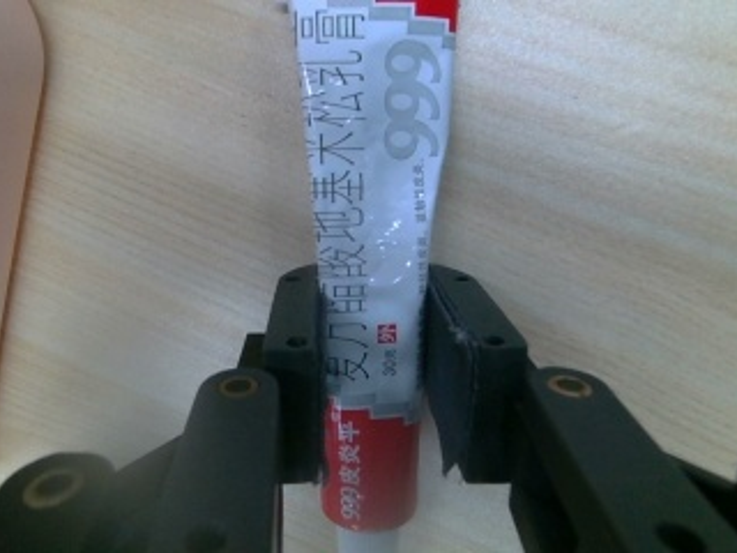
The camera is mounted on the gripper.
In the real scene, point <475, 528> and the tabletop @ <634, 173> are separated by 9.0 centimeters, point to point.
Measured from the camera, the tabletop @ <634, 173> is 9.9 centimeters away.
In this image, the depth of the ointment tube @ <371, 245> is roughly 8.2 centimeters.
